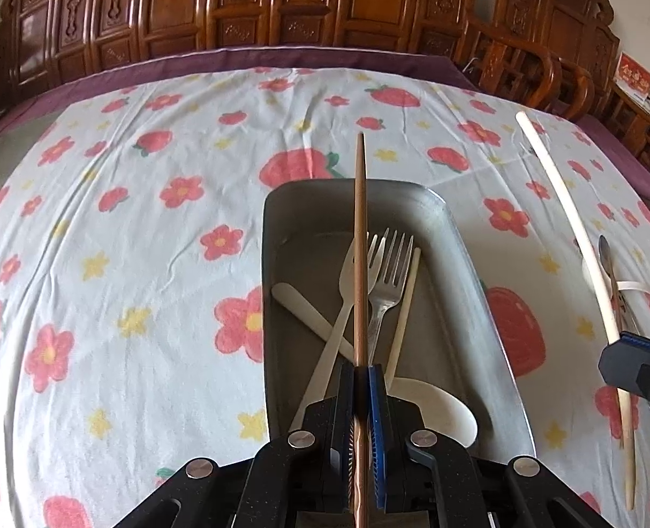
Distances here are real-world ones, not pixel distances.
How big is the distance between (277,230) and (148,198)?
15.1cm

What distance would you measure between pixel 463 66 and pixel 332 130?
3.010 feet

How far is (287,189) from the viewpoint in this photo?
0.691 ft

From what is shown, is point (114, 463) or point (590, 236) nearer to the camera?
point (114, 463)

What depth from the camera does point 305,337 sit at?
0.203m

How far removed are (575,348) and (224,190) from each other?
13.22 inches

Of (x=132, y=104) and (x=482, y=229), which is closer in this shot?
(x=482, y=229)

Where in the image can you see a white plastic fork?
(348,289)

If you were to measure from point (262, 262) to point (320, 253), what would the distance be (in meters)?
0.078

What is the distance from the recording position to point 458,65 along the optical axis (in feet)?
3.144

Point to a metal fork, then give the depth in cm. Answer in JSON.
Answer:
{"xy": [389, 271], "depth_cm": 22.9}

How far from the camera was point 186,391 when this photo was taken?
0.580 ft

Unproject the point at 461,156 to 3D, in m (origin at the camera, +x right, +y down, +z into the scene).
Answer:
(0.159, -0.132, 0.356)

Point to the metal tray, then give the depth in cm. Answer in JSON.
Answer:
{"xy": [469, 271], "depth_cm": 18.0}

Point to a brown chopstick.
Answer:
(360,250)

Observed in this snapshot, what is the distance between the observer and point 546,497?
0.045 meters

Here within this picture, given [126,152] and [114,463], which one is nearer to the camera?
[114,463]

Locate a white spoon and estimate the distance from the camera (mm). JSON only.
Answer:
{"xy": [443, 410], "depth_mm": 162}

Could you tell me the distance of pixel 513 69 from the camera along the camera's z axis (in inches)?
26.68

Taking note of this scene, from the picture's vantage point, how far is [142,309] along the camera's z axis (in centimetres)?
20.8

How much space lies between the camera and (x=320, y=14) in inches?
34.76

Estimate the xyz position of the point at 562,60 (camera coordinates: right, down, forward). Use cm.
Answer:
(60.6, -57.3, 58.2)
